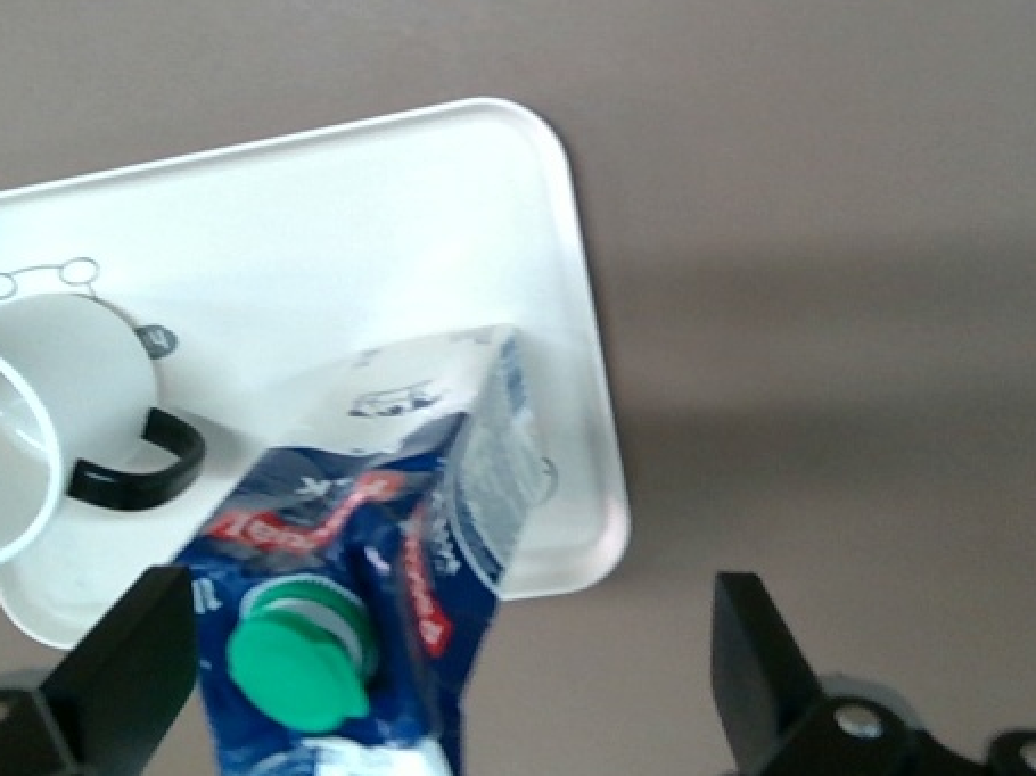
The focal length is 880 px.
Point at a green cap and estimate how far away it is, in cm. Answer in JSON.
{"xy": [303, 647], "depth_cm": 18.9}
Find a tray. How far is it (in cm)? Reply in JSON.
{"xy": [265, 260], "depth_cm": 38.9}
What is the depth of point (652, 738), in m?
0.415
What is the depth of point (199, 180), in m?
0.385
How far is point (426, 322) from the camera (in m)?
0.386
